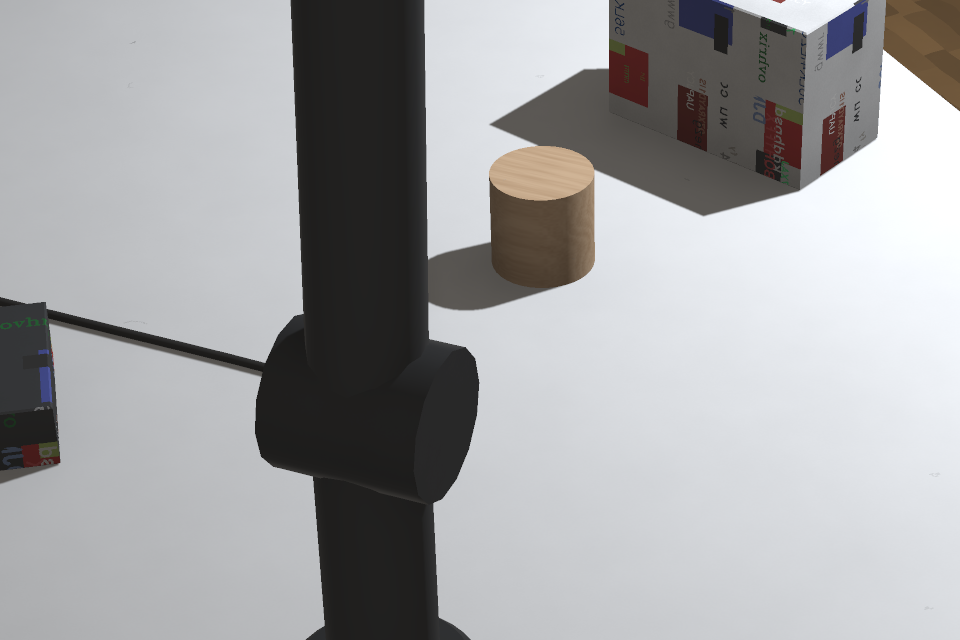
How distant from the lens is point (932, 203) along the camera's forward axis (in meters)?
1.26

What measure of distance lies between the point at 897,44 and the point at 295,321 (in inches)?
76.80

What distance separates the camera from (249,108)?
1357mm

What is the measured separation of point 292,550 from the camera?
1.06m

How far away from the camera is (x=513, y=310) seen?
47.23 inches

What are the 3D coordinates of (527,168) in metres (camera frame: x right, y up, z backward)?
(0.021, 0.068, -1.211)

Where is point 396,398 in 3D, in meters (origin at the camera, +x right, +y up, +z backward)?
(-0.027, -0.025, -0.861)

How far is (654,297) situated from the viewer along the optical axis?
1205mm

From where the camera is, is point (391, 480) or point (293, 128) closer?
point (391, 480)

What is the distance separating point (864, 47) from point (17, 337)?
0.42 m

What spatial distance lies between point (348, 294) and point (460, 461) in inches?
3.33

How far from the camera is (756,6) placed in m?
1.25

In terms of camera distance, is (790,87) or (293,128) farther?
(293,128)

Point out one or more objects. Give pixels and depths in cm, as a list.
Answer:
- cylinder (542, 216): 119.3 cm

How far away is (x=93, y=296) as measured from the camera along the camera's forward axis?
1.22m

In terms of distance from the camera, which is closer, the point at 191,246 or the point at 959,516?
the point at 959,516

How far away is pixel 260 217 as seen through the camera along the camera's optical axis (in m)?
1.27

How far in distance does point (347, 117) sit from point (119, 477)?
1.100 ft
